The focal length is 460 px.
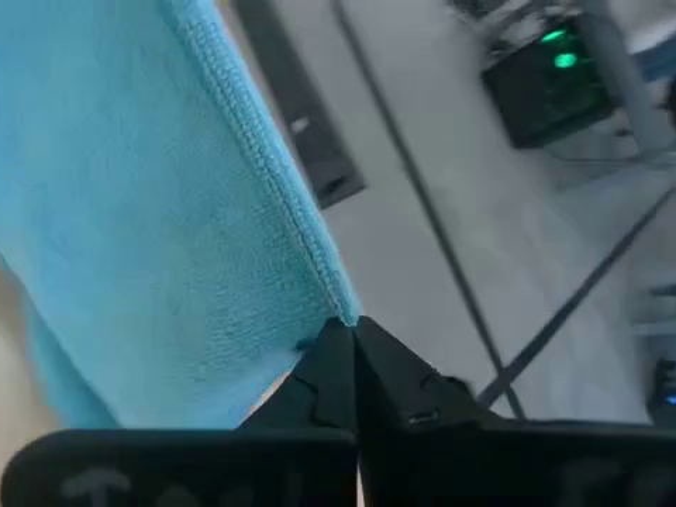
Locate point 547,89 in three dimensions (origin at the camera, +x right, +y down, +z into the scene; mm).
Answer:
(1023, -809, 2330)

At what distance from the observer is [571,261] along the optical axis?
2573 mm

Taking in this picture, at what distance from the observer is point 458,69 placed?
2335 millimetres

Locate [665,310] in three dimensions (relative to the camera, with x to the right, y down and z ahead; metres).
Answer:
(2.099, 0.368, 3.102)

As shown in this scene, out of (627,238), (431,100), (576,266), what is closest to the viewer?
(431,100)

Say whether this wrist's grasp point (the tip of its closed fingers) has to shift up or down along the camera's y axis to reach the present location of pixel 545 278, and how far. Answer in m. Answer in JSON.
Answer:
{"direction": "down", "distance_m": 0.103}

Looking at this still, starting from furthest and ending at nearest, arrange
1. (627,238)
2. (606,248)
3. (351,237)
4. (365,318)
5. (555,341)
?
(627,238)
(606,248)
(555,341)
(351,237)
(365,318)

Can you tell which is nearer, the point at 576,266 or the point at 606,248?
the point at 576,266

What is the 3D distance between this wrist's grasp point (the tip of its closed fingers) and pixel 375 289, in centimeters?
145.1

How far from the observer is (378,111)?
182.4 cm

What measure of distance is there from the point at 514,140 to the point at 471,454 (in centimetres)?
266.1

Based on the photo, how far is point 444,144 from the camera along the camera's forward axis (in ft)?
6.797

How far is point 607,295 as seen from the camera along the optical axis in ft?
9.043

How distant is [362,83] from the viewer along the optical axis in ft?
5.941

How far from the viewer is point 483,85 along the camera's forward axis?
246.3cm

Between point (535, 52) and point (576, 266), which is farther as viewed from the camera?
point (576, 266)

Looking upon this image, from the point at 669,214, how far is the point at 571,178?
1.704 metres

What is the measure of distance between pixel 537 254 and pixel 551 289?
0.617 feet

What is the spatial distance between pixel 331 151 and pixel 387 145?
109.6 cm

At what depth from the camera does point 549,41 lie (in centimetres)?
227.4

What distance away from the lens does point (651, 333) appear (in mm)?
2827

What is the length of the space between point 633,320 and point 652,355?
275 mm

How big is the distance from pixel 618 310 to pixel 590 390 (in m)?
0.691

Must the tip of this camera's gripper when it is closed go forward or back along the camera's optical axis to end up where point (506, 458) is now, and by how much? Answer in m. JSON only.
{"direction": "back", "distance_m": 0.070}

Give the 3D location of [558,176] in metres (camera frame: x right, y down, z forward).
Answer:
(1.266, -0.444, 2.744)

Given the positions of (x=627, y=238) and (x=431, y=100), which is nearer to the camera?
(x=431, y=100)

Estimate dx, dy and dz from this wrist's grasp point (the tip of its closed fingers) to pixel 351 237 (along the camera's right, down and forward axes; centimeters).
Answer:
(4.0, -7.3, 143.5)
